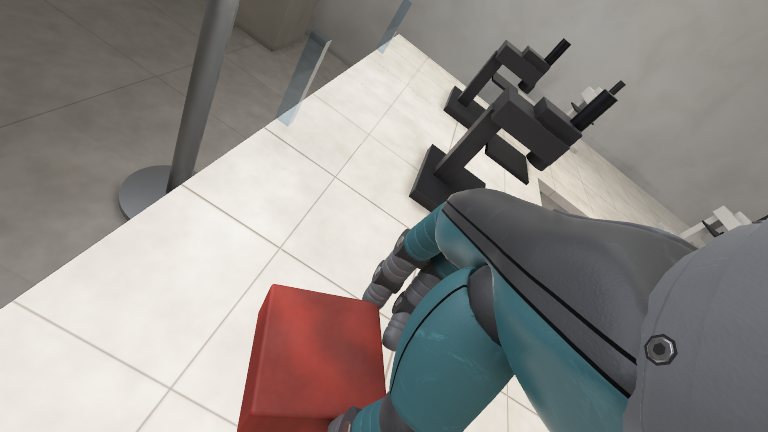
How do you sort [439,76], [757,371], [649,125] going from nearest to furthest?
[757,371] < [439,76] < [649,125]

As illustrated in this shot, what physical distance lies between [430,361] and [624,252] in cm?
5.1

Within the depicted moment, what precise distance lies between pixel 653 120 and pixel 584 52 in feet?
2.861

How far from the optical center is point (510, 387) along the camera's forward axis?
0.809 metres

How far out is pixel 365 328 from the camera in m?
0.181

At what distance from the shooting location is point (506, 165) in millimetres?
1018

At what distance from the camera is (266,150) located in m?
0.864

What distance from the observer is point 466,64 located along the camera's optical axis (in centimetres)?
318.1

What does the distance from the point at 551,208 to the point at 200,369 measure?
1887 mm

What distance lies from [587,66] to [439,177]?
260.0cm

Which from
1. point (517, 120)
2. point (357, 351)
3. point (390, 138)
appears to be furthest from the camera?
point (390, 138)

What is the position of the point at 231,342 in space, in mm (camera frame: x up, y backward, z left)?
(-199, -551, 240)

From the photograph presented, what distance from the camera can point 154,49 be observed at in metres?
2.124

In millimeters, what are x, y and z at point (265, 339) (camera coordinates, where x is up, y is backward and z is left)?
(-54, -154, 52)

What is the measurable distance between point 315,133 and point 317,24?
111.47 inches

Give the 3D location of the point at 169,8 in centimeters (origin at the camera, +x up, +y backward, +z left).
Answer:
(146.2, -246.7, 151.2)

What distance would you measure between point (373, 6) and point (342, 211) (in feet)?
9.534

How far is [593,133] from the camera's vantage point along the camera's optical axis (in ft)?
10.588

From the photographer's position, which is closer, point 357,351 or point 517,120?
point 357,351

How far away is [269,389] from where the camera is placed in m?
0.141

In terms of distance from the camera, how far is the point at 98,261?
52.2 cm

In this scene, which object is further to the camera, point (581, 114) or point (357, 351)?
point (581, 114)

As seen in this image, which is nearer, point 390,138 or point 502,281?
point 502,281
